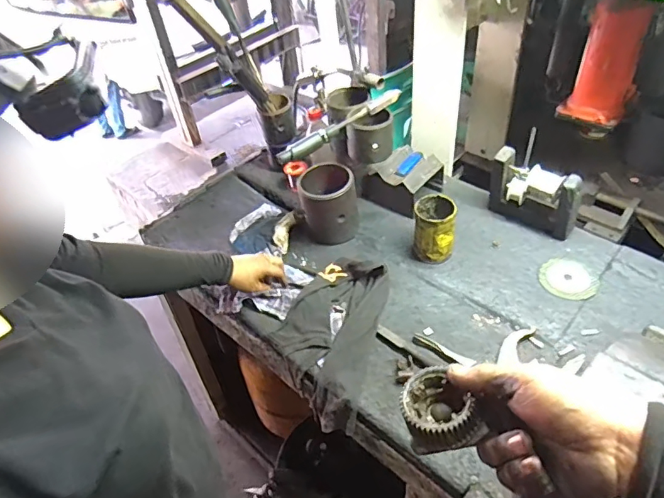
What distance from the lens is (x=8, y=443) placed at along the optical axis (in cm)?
34.9

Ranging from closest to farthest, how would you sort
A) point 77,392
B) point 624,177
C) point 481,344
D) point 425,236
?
point 77,392 → point 481,344 → point 425,236 → point 624,177

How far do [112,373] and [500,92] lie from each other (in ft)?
4.274

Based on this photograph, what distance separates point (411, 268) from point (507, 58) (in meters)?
0.751

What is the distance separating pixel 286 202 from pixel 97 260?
0.535 m

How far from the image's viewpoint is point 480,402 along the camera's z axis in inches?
16.12

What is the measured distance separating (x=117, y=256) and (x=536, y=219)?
77.1 cm

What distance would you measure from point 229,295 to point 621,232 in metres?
0.908

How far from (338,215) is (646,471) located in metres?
0.705

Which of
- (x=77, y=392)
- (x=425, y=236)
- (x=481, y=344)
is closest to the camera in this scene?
(x=77, y=392)

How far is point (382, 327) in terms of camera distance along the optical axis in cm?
84.6

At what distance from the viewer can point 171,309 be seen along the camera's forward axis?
1190 millimetres

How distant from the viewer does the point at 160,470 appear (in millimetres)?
458

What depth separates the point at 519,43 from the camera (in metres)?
1.273

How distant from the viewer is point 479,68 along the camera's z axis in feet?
4.630

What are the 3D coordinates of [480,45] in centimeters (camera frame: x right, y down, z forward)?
(41.6, -57.0, 136.4)

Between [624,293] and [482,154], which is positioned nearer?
[624,293]

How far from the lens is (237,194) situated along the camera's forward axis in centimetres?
117.2

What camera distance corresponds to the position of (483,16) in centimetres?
129.8

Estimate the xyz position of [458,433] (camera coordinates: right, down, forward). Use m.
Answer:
(0.105, 0.153, 0.405)

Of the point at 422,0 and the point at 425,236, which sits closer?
the point at 425,236

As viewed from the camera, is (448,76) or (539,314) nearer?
(539,314)

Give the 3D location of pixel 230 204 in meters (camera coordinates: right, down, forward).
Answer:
(-0.239, -0.106, 1.146)
